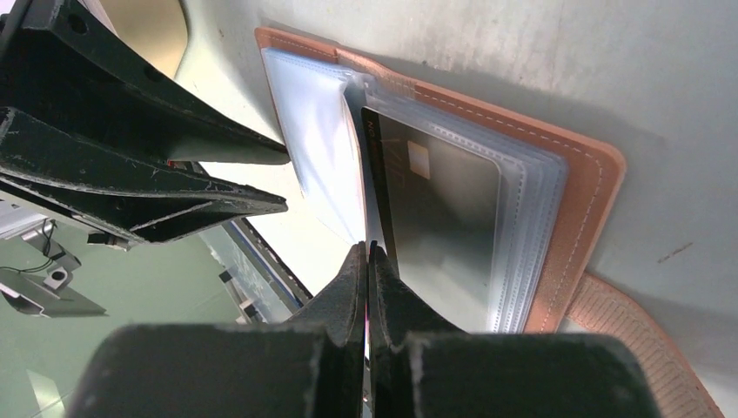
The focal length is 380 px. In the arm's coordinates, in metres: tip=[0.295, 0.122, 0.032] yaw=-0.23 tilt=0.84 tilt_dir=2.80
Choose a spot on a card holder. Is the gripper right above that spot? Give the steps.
Card holder: pixel (593, 160)
Spot straight below the gripper: (397, 230)
Gap right in the image ~ 0.052 m
Gap up in the image ~ 0.066 m
Image right, in the arm's axes = (cos(yaw), sin(yaw)) = (cos(-0.23), sin(-0.23)) = (0.974, -0.228)
Image up, in the arm's axes = (-sin(yaw), cos(yaw)) = (0.228, 0.974)
Move = gap right * image right + gap up * image up = 0.052 * (0.974, -0.228) + 0.066 * (0.228, 0.974) = (0.066, 0.052) m
New position = tip + move = (0.295, 0.122) + (0.066, 0.052) = (0.361, 0.174) m
Distance to move = sqrt(0.066**2 + 0.052**2) = 0.084 m
Lined up (within 0.02 m)? 0.084 >= 0.02, so no
